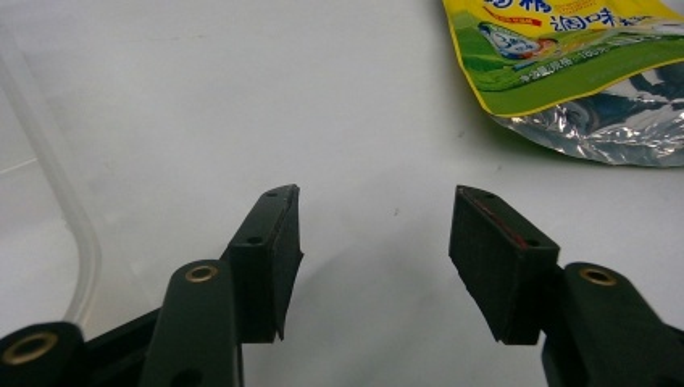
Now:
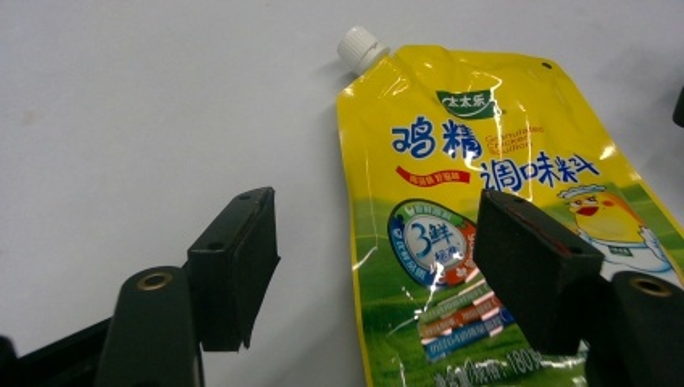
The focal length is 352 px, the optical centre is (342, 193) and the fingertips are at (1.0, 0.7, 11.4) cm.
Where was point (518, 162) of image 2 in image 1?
[583, 14]
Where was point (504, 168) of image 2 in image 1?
[570, 20]
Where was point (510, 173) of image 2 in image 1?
[576, 22]
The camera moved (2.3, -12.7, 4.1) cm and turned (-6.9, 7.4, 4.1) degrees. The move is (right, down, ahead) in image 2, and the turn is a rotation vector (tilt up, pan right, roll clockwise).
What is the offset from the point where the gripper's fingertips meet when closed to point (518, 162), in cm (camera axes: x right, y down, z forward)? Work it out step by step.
In image 1: (583, 14)
Lens distortion: small
Corrected for the turn = (583, 14) rotated by (6.9, -7.4, -4.1) degrees = (521, -42)
Shift in y = -42 - 162 = -204 px
Pixels from centre = -42 - 193 = -235 px
Depth = (focal length × move down - pixels from centre × move ahead) / shift = (352 × (-12.7) - (-235) × 4.1) / (-204) = (-4470.4 - (-963.5)) / (-204) = -3506.9 / (-204) = 17.2 cm
Right of the camera = (x - centre x) × depth / focal length = (518 - 342) × 17.2 / 352 = 8.6 cm
Down from the camera = (y - centre y) × depth / focal length = (162 - 193) × 17.2 / 352 = -1.5 cm
From the fingertips = (right, down, depth) - fingertips = (8.6, -1.5, 17.2) - (1.0, 0.7, 11.4) = (7.6, -2.2, 5.8) cm
Between the fingers? no
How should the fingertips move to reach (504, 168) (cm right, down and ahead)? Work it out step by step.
In image 1: (570, 20)
Lens distortion: small
Corrected for the turn = (570, 20) rotated by (6.9, -7.4, -4.1) degrees = (509, -36)
Shift in y = -36 - 168 = -204 px
Pixels from centre = -36 - 193 = -229 px
Depth = (focal length × move down - pixels from centre × move ahead) / shift = (352 × (-12.7) - (-229) × 4.1) / (-204) = (-4470.4 - (-938.9)) / (-204) = -3531.5 / (-204) = 17.3 cm
Right of the camera = (x - centre x) × depth / focal length = (504 - 342) × 17.3 / 352 = 8.0 cm
Down from the camera = (y - centre y) × depth / focal length = (168 - 193) × 17.3 / 352 = -1.2 cm
From the fingertips = (right, down, depth) - fingertips = (8.0, -1.2, 17.3) - (1.0, 0.7, 11.4) = (7.0, -1.9, 5.9) cm
Between the fingers? no
